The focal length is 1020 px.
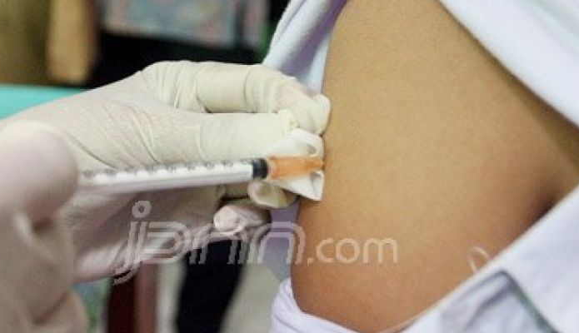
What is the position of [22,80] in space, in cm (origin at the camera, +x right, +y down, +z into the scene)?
(-69, -22, 260)

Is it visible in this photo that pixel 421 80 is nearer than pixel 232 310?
Yes

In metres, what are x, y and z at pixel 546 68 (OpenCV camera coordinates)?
(0.17, -0.06, 0.67)

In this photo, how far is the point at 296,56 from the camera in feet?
2.92

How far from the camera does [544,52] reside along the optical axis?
0.68 m

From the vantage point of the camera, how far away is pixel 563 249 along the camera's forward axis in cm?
66

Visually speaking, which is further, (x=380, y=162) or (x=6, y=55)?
(x=6, y=55)

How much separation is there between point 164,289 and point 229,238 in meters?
1.88

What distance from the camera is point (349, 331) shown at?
0.73 m

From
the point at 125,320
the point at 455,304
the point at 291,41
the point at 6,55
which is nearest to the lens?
the point at 455,304

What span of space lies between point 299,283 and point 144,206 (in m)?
0.18

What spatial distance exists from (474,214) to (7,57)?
6.93ft

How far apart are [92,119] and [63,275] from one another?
30 cm

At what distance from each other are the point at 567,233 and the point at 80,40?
143 centimetres

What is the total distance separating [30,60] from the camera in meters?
2.57

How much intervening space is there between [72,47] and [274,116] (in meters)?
1.25

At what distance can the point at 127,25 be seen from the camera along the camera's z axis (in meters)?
1.80

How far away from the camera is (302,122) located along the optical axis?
782mm

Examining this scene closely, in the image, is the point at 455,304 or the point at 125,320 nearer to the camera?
the point at 455,304

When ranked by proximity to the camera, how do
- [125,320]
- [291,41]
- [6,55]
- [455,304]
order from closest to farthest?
[455,304] < [291,41] < [125,320] < [6,55]

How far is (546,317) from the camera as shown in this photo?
2.19 feet

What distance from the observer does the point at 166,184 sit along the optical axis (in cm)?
69

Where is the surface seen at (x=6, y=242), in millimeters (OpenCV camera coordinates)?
(-142, 38, 505)
